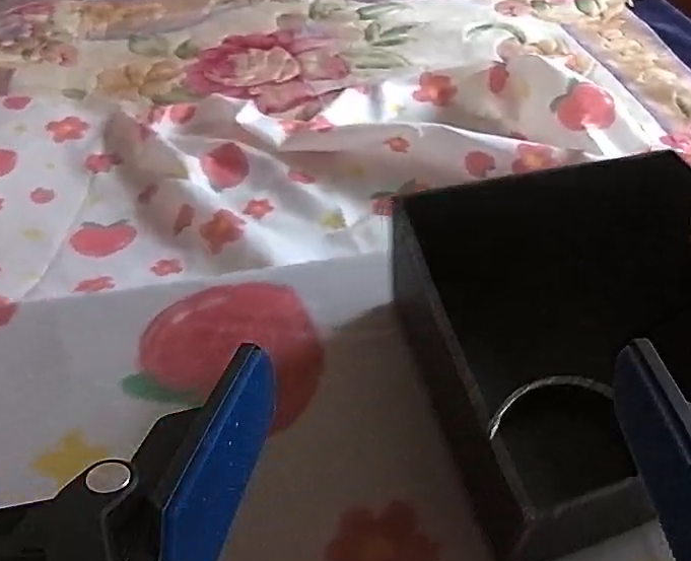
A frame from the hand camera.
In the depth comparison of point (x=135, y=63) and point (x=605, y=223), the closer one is point (x=605, y=223).
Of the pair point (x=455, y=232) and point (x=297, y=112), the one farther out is point (x=297, y=112).
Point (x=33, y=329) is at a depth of 26.1 cm.
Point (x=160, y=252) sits 65.4 cm from the camera.
